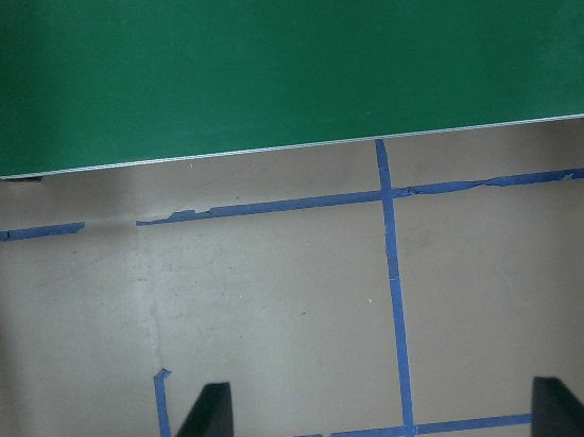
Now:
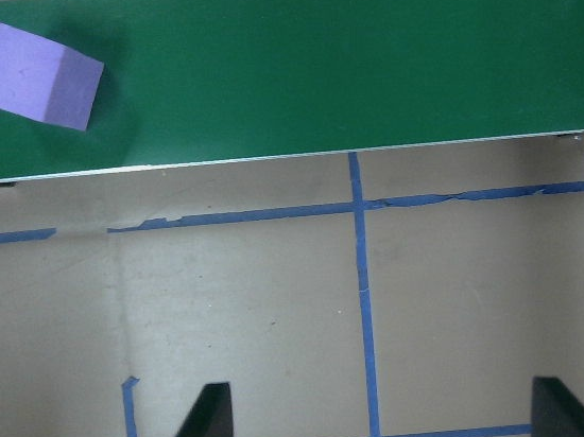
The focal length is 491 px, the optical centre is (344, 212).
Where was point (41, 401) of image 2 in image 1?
[74, 395]
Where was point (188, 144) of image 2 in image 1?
[220, 134]
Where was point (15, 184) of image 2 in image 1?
[42, 178]
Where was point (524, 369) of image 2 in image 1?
[557, 354]
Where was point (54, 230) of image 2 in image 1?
[83, 224]
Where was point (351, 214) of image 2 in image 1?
[380, 203]
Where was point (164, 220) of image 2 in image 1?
[192, 212]
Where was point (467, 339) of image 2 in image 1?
[499, 326]
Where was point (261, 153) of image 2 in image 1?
[293, 141]
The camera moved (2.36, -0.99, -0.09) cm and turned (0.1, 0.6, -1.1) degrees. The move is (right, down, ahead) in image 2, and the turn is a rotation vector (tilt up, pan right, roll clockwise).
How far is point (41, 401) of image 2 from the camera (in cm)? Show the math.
In image 1: (74, 395)
Lens distortion: small
Without the rotation = (74, 395) rotated by (-0.1, -0.6, 1.1) degrees = (64, 392)
Disparity in x = 64 − 41 = 23 px
Pixels from centre = 64 − 344 = -280 px
Depth = (focal length × move right − pixels from centre × move ahead) ÷ disparity = (491 × 2.36 − (-280) × (-0.09)) ÷ 23 = (1158.76 − 25.2) ÷ 23 = 1133.56 ÷ 23 = 49.3 cm
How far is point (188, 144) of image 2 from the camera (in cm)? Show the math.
In image 1: (220, 134)
Lens distortion: small
Without the rotation = (220, 134) rotated by (-0.1, -0.6, 1.1) degrees = (216, 132)
Disparity in x = 216 − 188 = 28 px
Pixels from centre = 216 − 344 = -128 px
Depth = (focal length × move right − pixels from centre × move ahead) ÷ disparity = (491 × 2.36 − (-128) × (-0.09)) ÷ 28 = (1158.76 − 11.52) ÷ 28 = 1147.24 ÷ 28 = 41.0 cm
